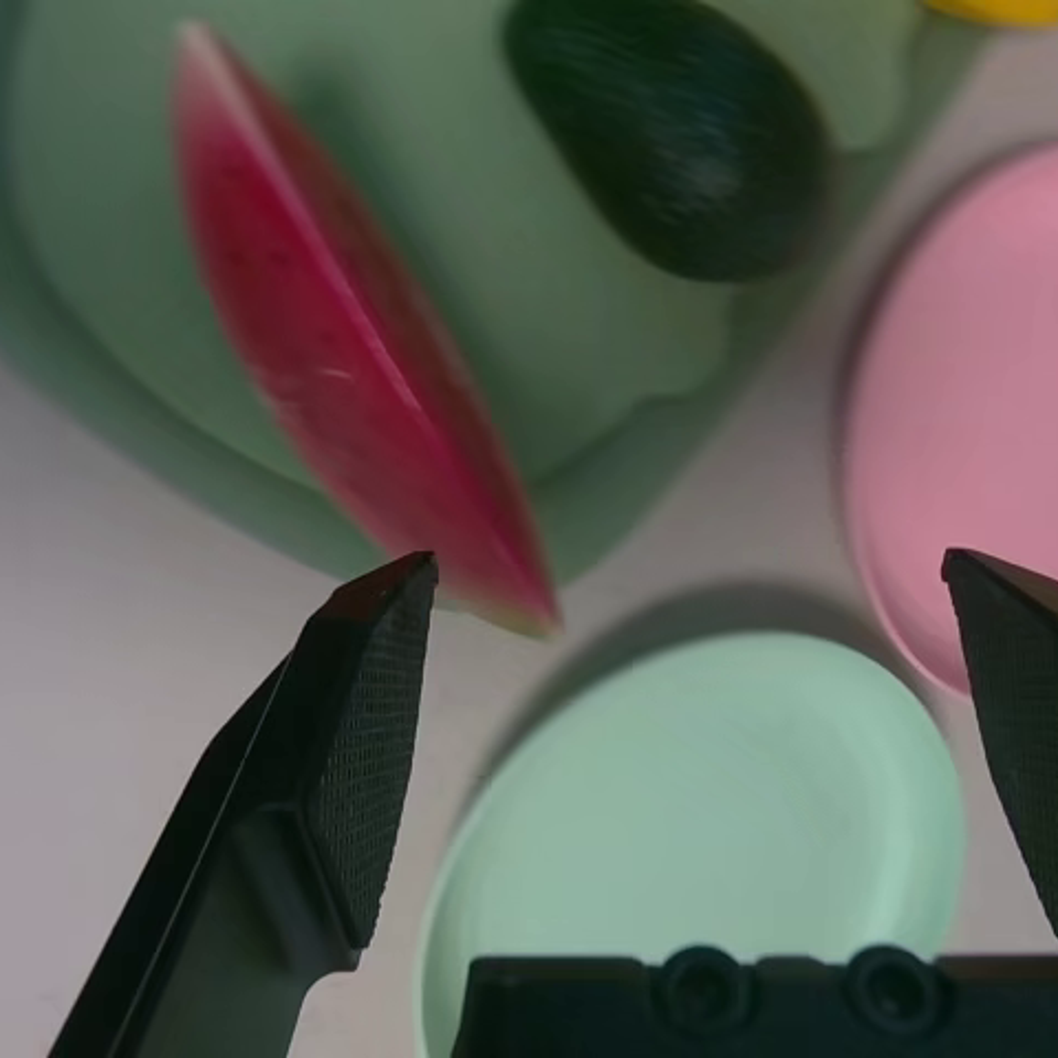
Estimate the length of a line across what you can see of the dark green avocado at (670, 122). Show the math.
Physical size: about 5.5 cm
Edges: (581, 182), (772, 55)
Size in the image = sqrt((772 - 581)^2 + (182 - 55)^2) = 229 px
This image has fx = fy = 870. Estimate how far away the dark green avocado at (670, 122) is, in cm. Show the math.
Depth = focal length * physical size / size in the image = 870 * 5.5 / 229 = 20.9 cm
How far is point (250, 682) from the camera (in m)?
0.24
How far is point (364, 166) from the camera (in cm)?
22.5
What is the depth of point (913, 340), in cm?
28.5
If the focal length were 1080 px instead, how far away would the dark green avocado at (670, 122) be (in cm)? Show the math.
Depth = focal length * physical size / size in the image = 1080 * 5.5 / 229 = 25.9 cm
